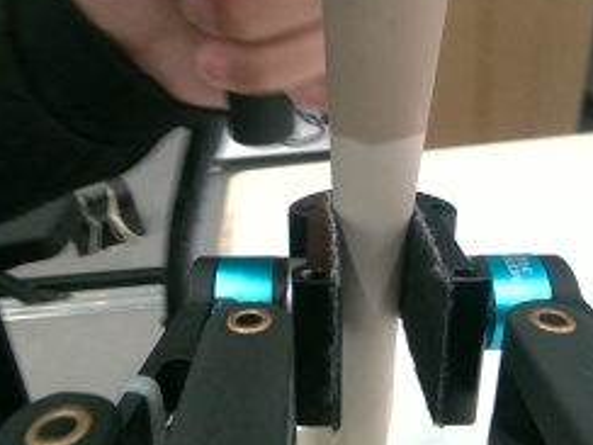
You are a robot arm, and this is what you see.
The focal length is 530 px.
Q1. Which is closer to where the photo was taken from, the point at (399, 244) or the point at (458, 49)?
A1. Going with the point at (399, 244).

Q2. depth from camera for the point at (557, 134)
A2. It's 2009 millimetres away.

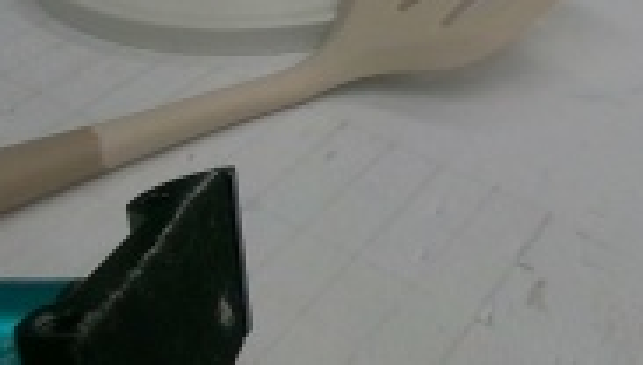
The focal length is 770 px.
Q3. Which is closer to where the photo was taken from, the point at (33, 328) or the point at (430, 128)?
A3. Going with the point at (33, 328).

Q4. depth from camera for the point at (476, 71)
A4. It's 283 millimetres away.

